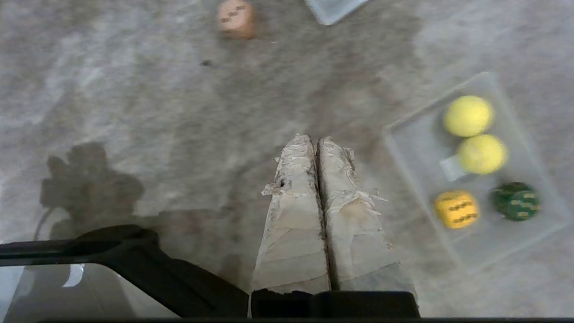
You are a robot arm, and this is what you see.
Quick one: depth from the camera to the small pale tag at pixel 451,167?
52.7 cm

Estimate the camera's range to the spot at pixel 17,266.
33.2 cm

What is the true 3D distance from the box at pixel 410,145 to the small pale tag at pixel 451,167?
8.2 cm

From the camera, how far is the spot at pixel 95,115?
56.3 cm

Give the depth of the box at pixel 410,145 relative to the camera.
53.0 cm

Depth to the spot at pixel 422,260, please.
54.2 cm

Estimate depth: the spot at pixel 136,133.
56.0 cm

